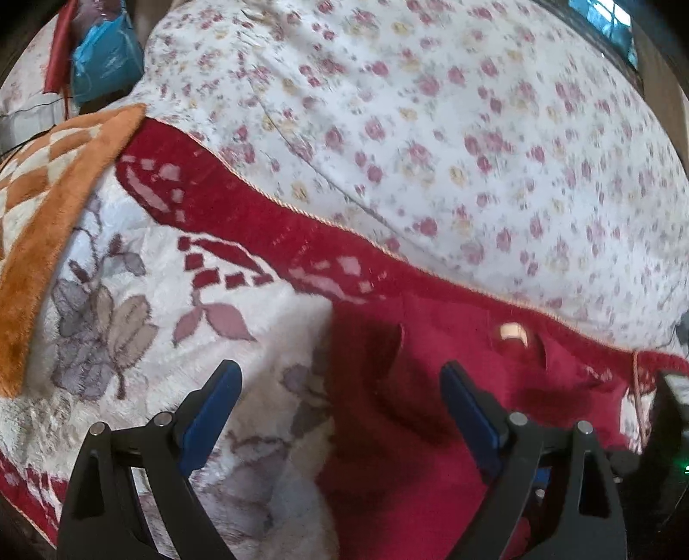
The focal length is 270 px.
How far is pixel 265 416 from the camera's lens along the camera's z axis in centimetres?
15.1

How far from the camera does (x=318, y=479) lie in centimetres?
13.0

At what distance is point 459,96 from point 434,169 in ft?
0.405

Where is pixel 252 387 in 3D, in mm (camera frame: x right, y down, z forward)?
(-62, 69, 169)

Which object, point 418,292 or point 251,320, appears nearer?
point 251,320

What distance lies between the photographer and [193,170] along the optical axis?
0.264 m

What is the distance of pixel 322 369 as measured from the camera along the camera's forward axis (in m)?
0.195

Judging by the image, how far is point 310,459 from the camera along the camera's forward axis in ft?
0.477

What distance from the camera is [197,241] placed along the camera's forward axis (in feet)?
0.853

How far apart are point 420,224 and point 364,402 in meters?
0.244

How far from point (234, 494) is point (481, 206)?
1.257ft

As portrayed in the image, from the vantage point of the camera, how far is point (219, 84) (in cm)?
28.4

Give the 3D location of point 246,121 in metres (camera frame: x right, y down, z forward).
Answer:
(-0.132, -0.233, 0.299)

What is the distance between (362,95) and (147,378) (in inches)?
15.74

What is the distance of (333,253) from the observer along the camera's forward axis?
297 mm

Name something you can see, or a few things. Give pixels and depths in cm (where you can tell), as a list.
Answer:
- floral sheet (431, 129): 28.7 cm
- small dark red garment (409, 431)
- orange checkered cloth (39, 216)
- beige label (513, 333): 26.2 cm
- blue plastic bag (103, 60)
- blanket (129, 323): 18.4 cm

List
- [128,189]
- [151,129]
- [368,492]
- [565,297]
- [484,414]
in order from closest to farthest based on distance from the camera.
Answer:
[484,414] < [368,492] < [128,189] < [151,129] < [565,297]

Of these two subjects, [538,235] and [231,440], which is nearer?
[231,440]
